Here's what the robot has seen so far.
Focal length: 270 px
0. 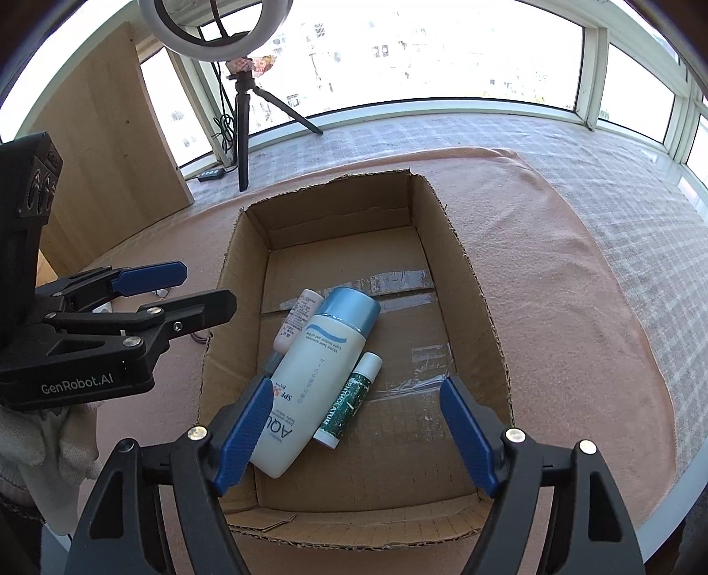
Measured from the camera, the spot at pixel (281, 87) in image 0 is 15.1 inches away.
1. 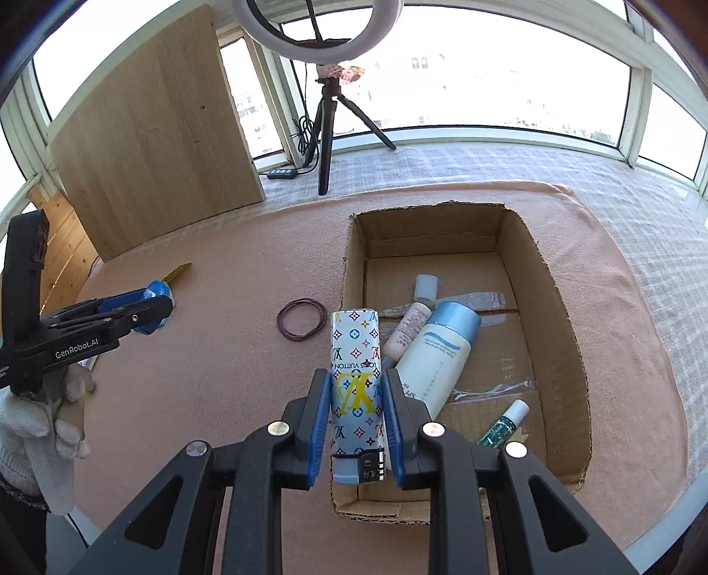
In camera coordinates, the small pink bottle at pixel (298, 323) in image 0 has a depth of 8.0 inches.
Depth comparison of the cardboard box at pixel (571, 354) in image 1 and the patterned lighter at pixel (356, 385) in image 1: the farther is the cardboard box.
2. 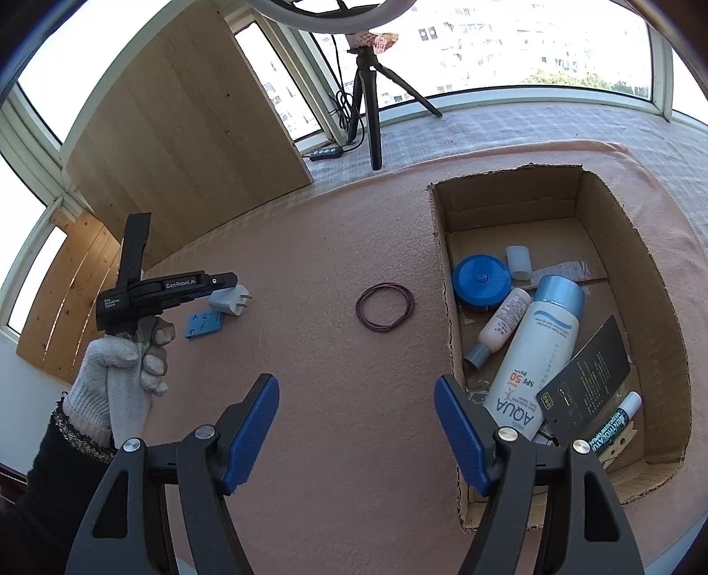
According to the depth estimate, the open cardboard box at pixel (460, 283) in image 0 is 6.6 inches from the camera.
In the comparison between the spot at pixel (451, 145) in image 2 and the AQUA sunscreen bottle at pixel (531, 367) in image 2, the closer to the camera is the AQUA sunscreen bottle at pixel (531, 367) in image 2.
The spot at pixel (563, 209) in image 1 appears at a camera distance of 11.9 inches.
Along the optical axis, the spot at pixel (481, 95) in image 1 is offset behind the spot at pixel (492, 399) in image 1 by 8.0 inches.
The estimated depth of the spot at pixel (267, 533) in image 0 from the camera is 3.8 inches.
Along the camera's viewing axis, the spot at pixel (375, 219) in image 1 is 10.3 inches out.
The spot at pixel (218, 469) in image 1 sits 2.4 inches from the camera.
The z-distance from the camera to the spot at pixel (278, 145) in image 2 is 14.1 inches.
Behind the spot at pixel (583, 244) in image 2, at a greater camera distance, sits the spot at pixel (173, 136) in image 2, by 5.3 inches.
